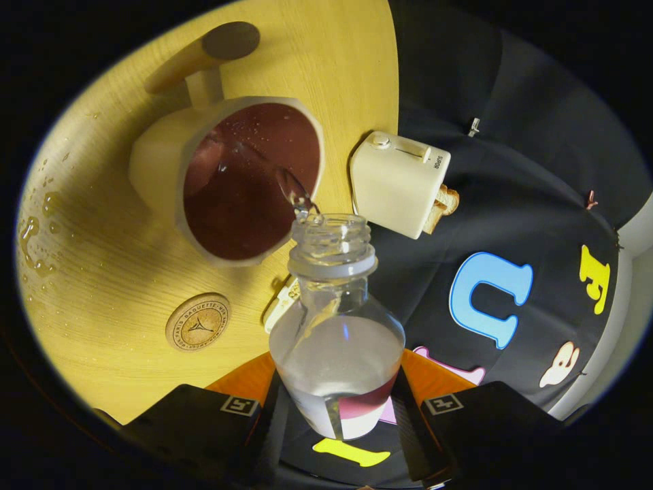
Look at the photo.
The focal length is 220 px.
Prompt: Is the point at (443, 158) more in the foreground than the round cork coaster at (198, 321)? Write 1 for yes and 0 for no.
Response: 0

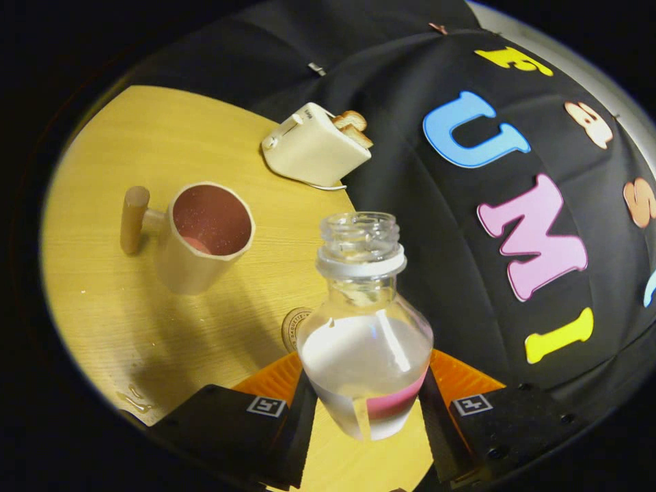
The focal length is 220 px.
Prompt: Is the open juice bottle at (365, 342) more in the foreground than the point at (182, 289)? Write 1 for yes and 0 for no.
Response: 1

